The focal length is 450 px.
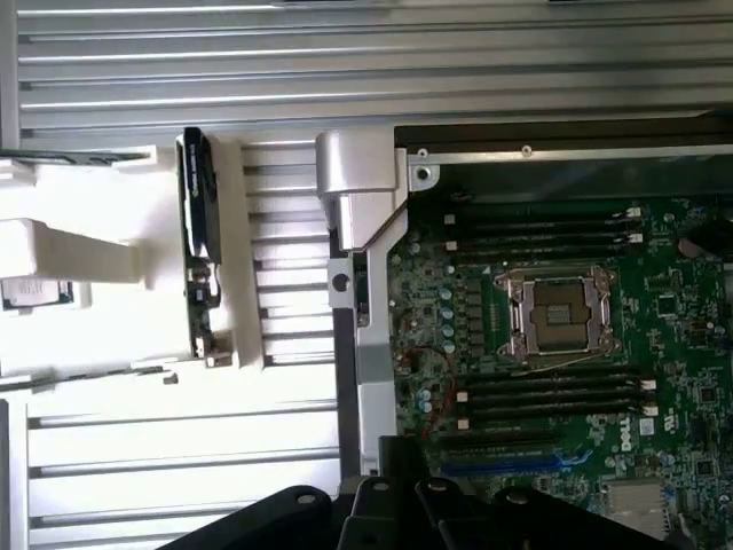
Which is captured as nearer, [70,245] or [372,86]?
[70,245]

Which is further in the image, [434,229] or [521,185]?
[434,229]

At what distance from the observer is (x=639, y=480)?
36.2cm

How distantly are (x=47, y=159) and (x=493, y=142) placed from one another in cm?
34.1

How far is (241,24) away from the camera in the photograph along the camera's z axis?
384 millimetres

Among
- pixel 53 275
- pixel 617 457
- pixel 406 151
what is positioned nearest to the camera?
pixel 406 151

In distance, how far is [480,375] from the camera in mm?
363

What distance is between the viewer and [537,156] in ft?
0.711

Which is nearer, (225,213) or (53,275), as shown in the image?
(53,275)

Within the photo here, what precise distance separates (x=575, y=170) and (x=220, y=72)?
297 mm

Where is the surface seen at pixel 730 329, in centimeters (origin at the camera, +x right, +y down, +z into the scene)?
(30.3, 4.1, 37.1)

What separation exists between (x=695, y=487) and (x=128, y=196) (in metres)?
0.520

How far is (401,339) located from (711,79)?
359 millimetres

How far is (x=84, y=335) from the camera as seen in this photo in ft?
1.179

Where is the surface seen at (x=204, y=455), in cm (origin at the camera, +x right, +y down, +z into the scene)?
(-13.2, 14.4, 36.8)

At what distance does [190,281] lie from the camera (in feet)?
0.965

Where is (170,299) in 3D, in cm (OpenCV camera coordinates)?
(-15.8, 1.6, 36.2)

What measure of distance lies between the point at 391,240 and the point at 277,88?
0.230 meters

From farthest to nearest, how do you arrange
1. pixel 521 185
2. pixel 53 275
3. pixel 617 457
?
pixel 617 457, pixel 521 185, pixel 53 275

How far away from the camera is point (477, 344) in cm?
36.3

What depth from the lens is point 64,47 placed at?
1.240ft

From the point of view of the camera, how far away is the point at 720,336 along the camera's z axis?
37.0 cm

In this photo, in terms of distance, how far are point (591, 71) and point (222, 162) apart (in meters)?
0.330
